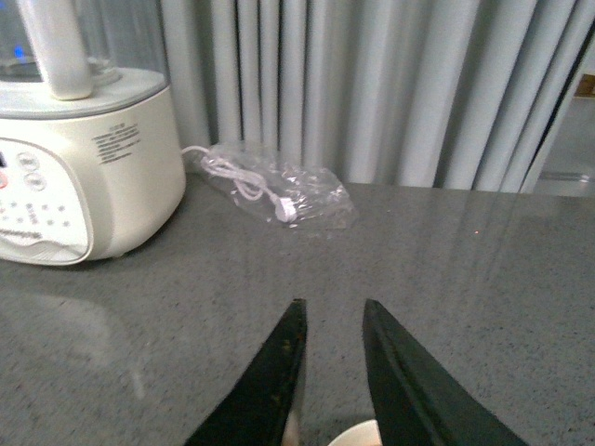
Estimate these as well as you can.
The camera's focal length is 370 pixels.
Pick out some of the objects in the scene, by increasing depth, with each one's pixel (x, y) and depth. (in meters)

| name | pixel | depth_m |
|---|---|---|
| white round object | [73, 190] | 0.326 |
| white kitchen appliance | [91, 166] | 0.331 |
| white cable in plastic bag | [271, 189] | 0.530 |

